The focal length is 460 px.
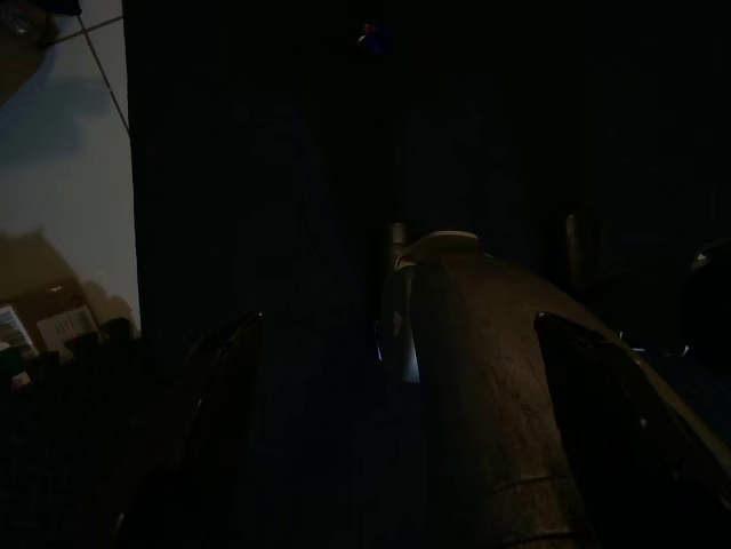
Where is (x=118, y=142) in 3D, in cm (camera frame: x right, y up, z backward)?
(-34.7, 18.6, -63.5)

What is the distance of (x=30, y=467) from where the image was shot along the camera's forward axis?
0.486 meters

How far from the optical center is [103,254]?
659mm

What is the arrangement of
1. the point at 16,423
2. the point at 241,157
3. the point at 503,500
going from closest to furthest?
the point at 503,500, the point at 16,423, the point at 241,157

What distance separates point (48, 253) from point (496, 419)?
28.72 inches

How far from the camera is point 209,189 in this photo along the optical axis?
627 mm

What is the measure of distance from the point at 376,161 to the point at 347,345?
0.262 m

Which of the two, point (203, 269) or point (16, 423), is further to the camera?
point (203, 269)

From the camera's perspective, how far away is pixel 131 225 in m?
0.652

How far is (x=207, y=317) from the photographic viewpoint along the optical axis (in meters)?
0.653

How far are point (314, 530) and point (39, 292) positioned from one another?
0.542m

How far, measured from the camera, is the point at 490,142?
0.618 m

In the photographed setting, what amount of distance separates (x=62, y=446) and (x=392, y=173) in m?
0.514

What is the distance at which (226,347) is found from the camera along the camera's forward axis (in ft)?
0.285

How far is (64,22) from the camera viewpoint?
23.85 inches

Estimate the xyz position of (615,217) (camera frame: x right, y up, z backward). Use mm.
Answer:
(353, 81, -642)

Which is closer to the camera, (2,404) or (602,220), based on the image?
(2,404)

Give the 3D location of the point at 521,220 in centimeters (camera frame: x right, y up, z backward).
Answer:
(21.7, 7.7, -63.7)

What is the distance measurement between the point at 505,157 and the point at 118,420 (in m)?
0.604

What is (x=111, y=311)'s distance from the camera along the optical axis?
67.1 cm

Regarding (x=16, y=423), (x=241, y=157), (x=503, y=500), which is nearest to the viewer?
(x=503, y=500)

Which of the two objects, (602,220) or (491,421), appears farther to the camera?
(602,220)

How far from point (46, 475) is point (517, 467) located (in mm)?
565
